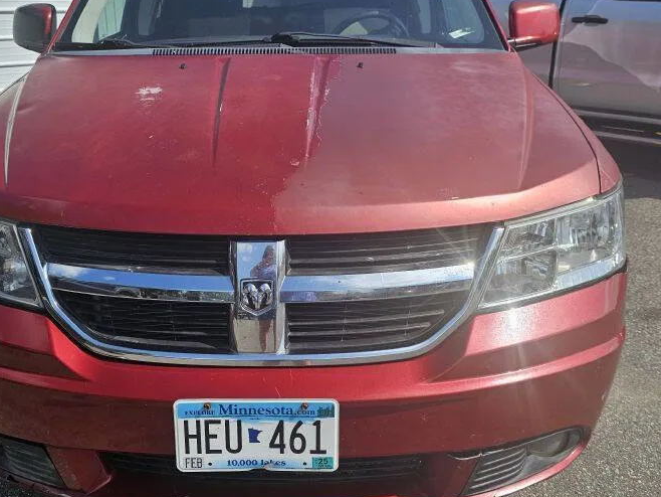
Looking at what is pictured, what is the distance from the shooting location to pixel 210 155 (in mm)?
1687

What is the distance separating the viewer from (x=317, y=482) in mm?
1664

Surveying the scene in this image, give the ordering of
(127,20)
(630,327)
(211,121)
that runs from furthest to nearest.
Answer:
(630,327) → (127,20) → (211,121)

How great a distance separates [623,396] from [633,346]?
462 millimetres

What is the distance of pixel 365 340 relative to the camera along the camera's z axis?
5.26 ft

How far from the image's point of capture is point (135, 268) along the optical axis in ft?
5.14

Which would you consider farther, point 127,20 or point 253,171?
point 127,20

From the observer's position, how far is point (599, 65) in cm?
612

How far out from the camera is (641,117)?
235 inches

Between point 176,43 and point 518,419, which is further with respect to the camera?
point 176,43

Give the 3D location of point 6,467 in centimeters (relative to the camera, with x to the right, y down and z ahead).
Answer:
(-80, 54, 174)

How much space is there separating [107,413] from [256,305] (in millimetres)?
411

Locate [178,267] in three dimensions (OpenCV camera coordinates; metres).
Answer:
(-0.34, 0.04, 1.57)

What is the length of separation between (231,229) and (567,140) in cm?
94

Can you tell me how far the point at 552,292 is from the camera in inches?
66.3

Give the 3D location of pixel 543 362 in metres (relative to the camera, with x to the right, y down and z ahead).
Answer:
(0.48, 0.25, 1.64)

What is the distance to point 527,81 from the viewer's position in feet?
7.51

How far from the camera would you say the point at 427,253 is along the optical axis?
1597 mm

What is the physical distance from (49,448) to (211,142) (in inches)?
32.1

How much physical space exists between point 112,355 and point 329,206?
1.92ft

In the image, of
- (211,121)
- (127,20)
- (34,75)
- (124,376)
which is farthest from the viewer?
(127,20)

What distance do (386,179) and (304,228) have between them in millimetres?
236

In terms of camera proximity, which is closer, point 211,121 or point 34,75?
point 211,121
